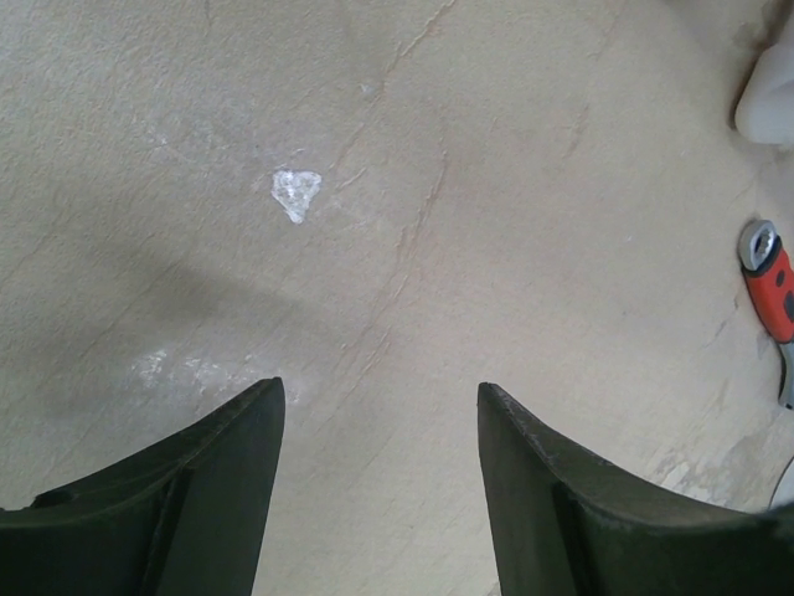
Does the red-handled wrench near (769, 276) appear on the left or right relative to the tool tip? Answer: Right.
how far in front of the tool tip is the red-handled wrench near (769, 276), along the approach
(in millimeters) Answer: 178 millimeters.
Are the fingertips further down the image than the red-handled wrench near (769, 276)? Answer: Yes.
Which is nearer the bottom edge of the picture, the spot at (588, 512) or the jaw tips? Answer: The spot at (588, 512).
